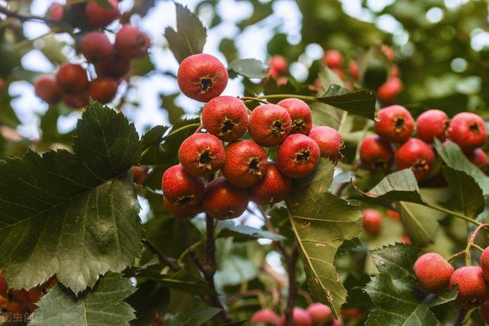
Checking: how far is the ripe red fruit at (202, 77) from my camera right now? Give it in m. 0.304
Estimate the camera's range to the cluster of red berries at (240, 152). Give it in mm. 294
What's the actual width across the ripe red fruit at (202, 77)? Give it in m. 0.019
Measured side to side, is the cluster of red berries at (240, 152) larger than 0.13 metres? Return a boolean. False
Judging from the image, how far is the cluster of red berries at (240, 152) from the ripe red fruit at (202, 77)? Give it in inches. 1.3
